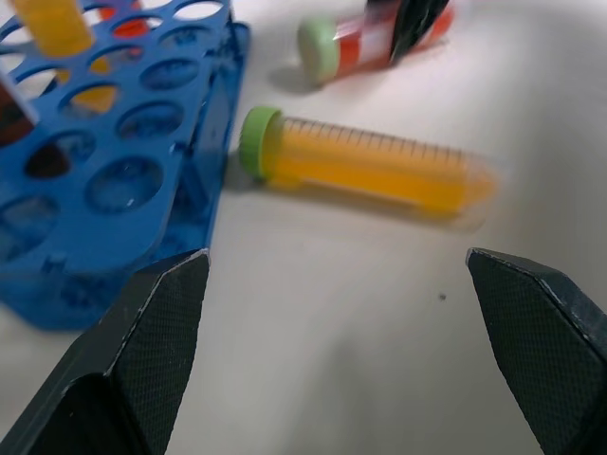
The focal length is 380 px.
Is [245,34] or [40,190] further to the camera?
[245,34]

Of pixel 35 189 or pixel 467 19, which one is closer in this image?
pixel 35 189

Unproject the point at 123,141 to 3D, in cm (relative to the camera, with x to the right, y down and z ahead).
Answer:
(-7.2, -3.5, 14.8)

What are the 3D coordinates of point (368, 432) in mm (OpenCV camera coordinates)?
(20, 66, 120)

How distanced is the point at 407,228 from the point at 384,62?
0.438 ft

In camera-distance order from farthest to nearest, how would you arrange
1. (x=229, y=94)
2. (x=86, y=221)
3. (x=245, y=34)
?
(x=245, y=34)
(x=229, y=94)
(x=86, y=221)

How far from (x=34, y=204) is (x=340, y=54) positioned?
0.174m

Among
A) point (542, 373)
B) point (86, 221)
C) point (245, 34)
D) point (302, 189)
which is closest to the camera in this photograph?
point (542, 373)

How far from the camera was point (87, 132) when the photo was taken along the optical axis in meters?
0.153

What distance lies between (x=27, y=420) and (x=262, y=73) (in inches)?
9.50

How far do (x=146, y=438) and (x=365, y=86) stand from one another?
0.734 feet

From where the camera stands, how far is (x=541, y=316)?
0.070m

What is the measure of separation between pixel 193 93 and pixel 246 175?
0.158 ft

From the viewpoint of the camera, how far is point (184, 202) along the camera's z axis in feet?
0.540

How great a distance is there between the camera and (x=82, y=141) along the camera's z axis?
157 millimetres

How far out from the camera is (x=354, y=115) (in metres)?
0.220

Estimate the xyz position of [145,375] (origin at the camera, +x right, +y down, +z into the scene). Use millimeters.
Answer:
(-27, 25, 63)

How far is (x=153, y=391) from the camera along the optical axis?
0.214 feet

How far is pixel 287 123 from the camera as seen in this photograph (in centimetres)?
17.9

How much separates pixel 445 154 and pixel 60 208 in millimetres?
153

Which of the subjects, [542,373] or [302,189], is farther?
[302,189]

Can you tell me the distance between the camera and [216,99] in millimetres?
191

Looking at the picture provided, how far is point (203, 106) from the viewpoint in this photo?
0.575 ft
